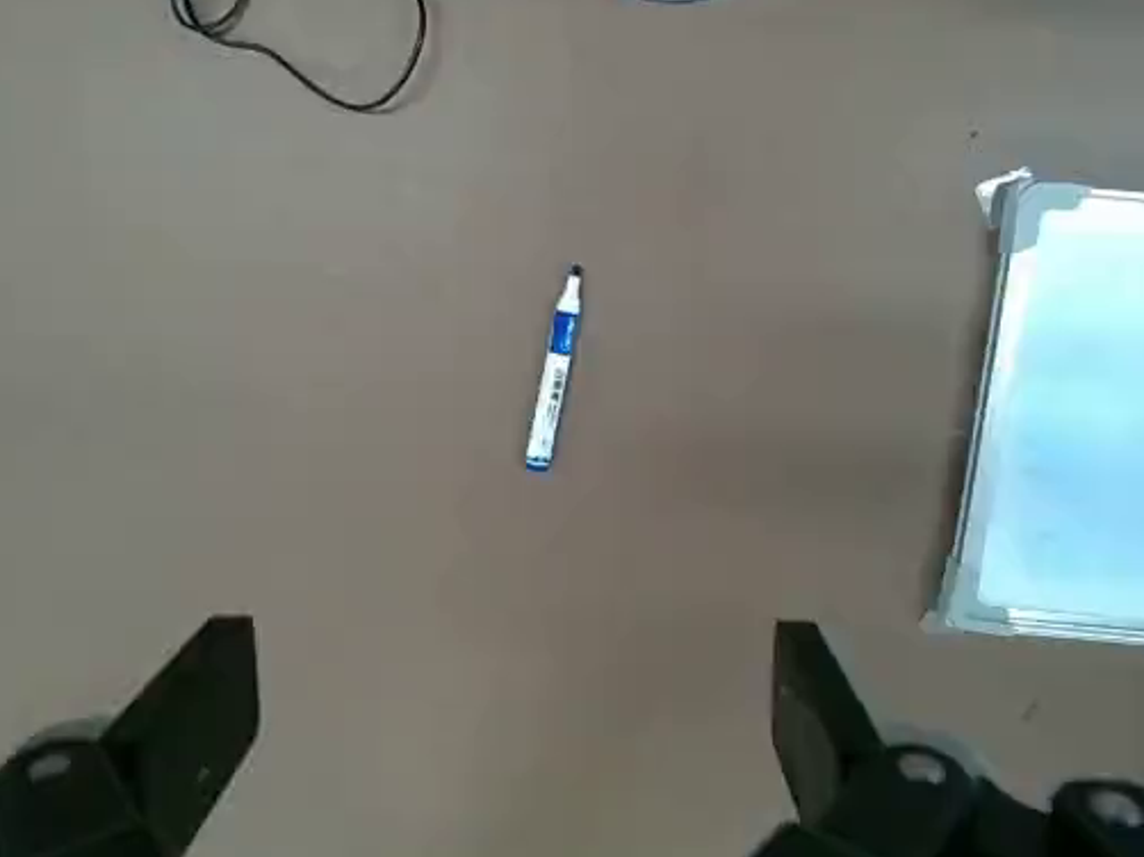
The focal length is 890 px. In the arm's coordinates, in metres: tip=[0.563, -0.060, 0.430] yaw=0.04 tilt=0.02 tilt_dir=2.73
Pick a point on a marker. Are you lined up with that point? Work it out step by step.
Marker: pixel (557, 368)
Going straight down, the gripper lands at: (576, 347)
Error right in the image: about -0.013 m
Error up in the image: about -0.013 m
Image right, in the arm's axes = (cos(yaw), sin(yaw)) = (cos(0.04), sin(0.04)) = (0.999, 0.040)
Image up, in the arm's axes = (-sin(yaw), cos(yaw)) = (-0.040, 0.999)
Move = error right * image right + error up * image up = -0.013 * (0.999, 0.040) + (-0.013) * (-0.040, 0.999) = (-0.012, -0.014) m
Goal = tip + move = (0.563, -0.060) + (-0.012, -0.014) = (0.551, -0.074) m
Length of the move = sqrt((-0.012)^2 + (-0.014)^2) = 0.018 m
Lined up (within 0.02 m)? 0.018 < 0.02, so yes
